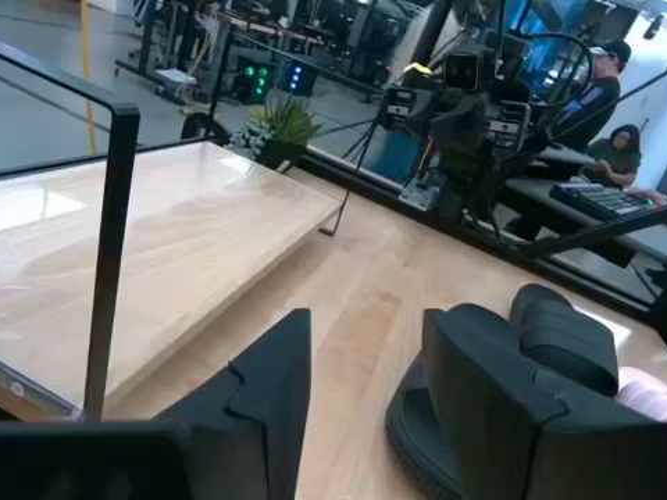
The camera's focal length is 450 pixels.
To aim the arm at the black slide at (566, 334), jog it 20.8 cm right and 15.7 cm down.
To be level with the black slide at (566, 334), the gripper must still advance 27.2 cm.
